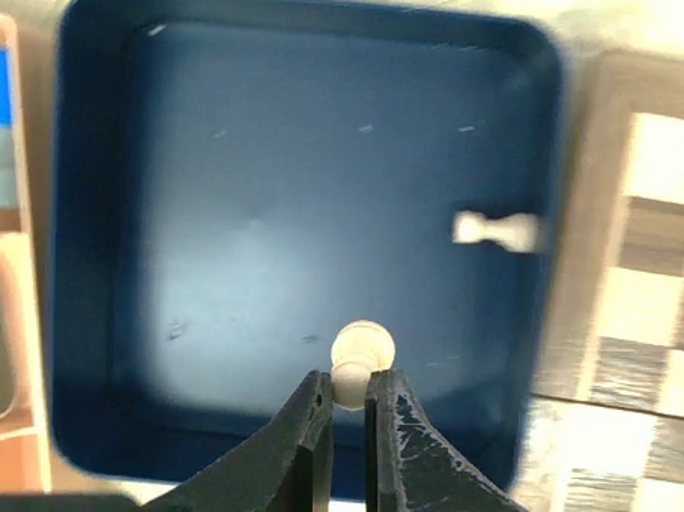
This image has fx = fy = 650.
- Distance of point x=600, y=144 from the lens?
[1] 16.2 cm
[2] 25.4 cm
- 2
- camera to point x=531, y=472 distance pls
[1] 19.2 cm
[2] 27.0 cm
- 2
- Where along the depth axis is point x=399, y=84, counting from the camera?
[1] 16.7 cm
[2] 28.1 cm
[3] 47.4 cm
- 2
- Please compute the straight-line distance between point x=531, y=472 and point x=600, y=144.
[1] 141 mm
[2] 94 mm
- 1
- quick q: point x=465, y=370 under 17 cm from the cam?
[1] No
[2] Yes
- 1
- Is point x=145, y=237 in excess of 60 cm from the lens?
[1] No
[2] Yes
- 1
